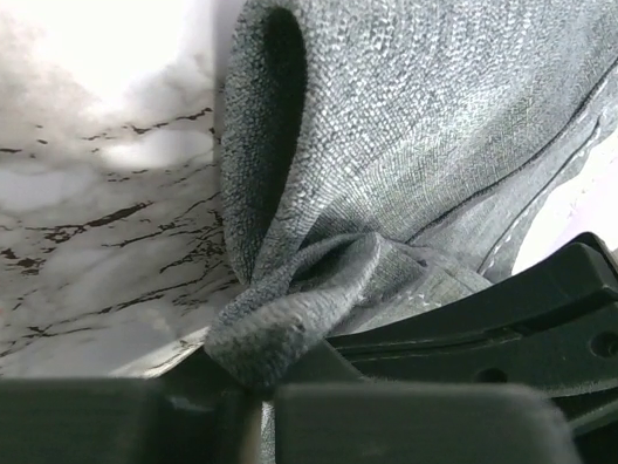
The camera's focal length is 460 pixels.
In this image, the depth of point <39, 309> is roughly 9.2 cm.
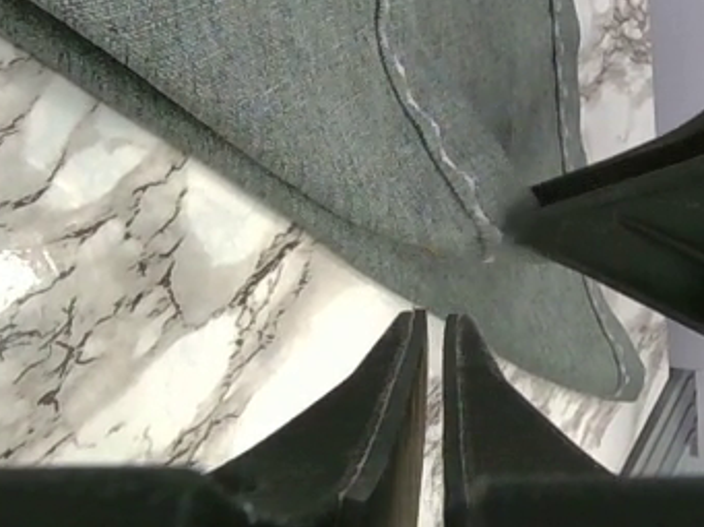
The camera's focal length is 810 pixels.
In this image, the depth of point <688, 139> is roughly 29.2 cm.
